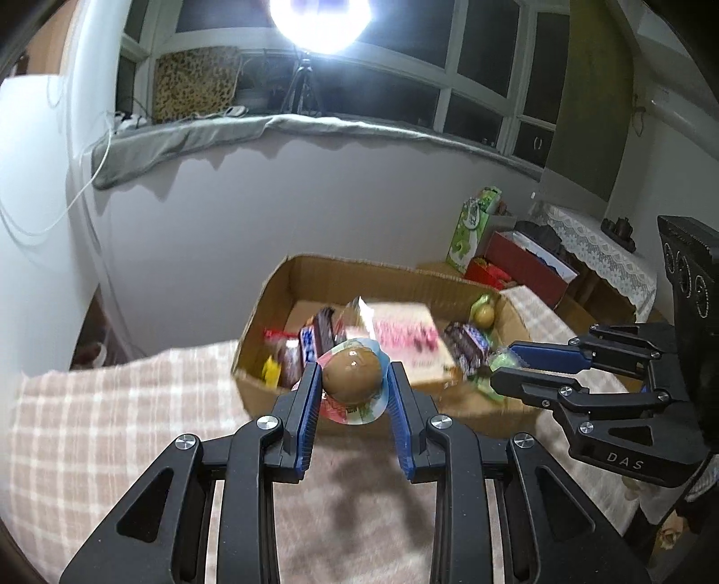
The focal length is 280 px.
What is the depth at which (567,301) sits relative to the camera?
946 millimetres

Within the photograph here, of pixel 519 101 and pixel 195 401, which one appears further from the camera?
pixel 519 101

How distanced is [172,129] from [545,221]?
1410 mm

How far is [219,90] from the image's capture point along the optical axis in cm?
80.3

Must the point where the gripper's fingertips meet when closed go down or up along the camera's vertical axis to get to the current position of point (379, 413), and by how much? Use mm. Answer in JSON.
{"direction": "down", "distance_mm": 18}

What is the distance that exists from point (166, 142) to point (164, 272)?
312 millimetres

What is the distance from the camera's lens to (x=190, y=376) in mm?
224

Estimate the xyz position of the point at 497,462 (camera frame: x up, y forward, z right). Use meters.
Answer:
(-0.048, 0.063, 0.042)

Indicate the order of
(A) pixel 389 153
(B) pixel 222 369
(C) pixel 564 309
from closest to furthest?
(B) pixel 222 369
(A) pixel 389 153
(C) pixel 564 309

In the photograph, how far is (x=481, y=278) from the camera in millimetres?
849

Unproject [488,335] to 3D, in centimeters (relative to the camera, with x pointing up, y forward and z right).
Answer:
(-4.5, 31.3, 16.6)

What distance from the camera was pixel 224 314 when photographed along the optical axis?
710 millimetres

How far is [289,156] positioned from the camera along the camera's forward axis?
54.3 cm

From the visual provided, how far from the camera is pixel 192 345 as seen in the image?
0.71 metres

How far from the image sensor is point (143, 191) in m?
0.43

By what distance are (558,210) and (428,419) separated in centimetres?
133.7

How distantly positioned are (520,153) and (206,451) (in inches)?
95.53

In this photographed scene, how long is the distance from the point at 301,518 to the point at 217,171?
60.2 cm

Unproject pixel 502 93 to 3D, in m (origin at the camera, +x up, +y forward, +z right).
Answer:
(1.498, 1.387, 1.083)

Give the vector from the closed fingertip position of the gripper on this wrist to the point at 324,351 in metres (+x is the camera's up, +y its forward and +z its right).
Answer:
(-0.003, 0.064, -0.021)

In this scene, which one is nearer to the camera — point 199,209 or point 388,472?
point 388,472

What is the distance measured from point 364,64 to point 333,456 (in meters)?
1.55

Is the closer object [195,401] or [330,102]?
[195,401]

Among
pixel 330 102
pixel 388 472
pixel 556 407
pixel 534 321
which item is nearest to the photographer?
pixel 556 407

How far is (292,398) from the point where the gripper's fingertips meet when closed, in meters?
0.04

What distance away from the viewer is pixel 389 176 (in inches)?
26.83

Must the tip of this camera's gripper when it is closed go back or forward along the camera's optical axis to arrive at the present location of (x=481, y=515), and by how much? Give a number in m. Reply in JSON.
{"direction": "back", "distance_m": 0.088}
